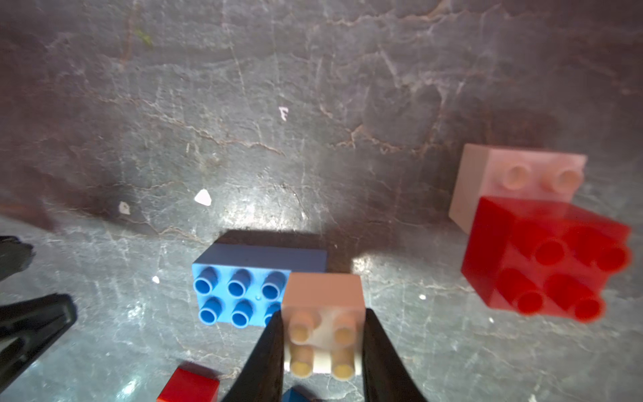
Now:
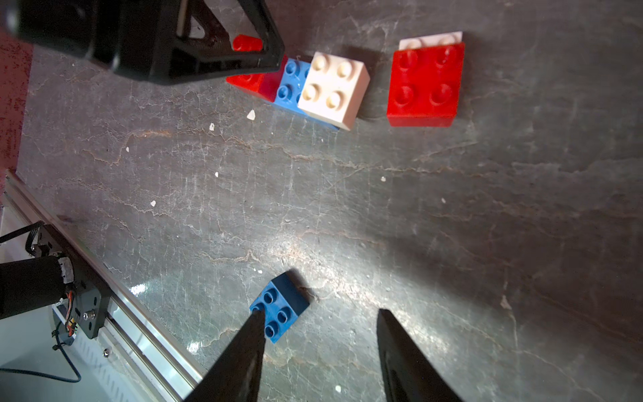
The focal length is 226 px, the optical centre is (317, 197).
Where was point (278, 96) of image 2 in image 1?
moved
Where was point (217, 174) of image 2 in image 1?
[157, 279]
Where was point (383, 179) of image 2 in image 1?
[422, 297]
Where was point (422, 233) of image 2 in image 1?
[463, 349]
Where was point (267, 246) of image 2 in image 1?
hidden
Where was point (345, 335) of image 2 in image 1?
out of view
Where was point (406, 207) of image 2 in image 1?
[448, 325]
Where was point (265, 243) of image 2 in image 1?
hidden
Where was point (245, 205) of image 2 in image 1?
hidden
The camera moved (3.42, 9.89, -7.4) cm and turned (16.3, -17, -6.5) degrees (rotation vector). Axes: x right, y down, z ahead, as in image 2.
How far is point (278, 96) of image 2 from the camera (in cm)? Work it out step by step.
Match in image 1: it moved, so can't triangulate
Depth ~ 16.1 cm
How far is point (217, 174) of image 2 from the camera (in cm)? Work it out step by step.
Match in image 1: (157, 279)
Lens distortion: small
With the camera's turn undone = (157, 279) rotated by (-16.3, 17, 6.5) degrees = (218, 326)
Disparity in y = 326 - 174 = 152 px
Pixels from centre = 326 - 197 = 129 px
Depth = (focal length * move down - pixels from centre * move ahead) / disparity = (226 * 9.89 - 129 * (-7.4)) / 152 = (2235.14 - (-954.6)) / 152 = 3189.74 / 152 = 21.0 cm
